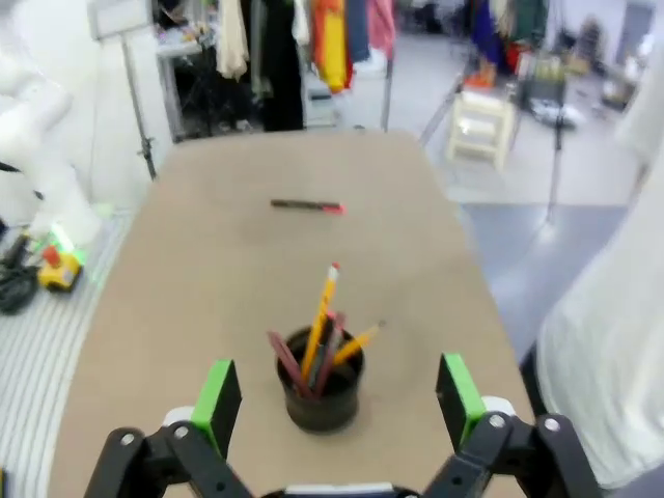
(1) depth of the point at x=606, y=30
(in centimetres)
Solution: 422.8 cm.
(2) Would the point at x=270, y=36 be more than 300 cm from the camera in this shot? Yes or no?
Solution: No.
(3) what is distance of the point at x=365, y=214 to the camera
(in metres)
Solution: 0.657 m.
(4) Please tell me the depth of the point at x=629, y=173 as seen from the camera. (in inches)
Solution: 106.0 in.
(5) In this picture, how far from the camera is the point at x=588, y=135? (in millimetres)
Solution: 3230 mm.
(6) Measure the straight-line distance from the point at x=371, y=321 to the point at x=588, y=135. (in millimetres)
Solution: 4094 mm.
